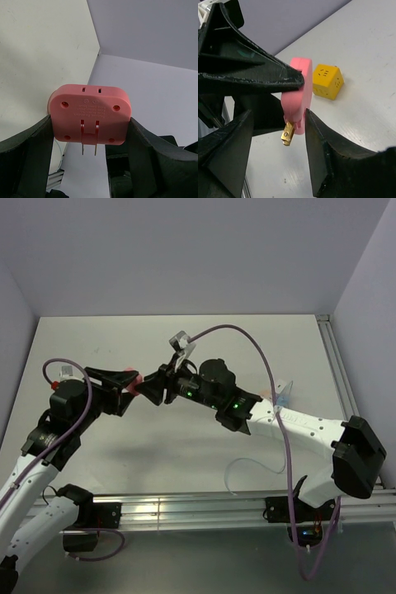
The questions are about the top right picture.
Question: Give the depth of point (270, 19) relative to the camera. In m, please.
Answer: 0.592 m

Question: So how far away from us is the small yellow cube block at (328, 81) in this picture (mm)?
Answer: 444 mm

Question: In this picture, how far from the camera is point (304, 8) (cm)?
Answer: 62.4 cm

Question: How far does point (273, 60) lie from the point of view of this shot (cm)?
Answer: 15.7 cm

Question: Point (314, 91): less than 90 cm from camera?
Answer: Yep

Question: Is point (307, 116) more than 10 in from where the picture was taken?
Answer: Nope

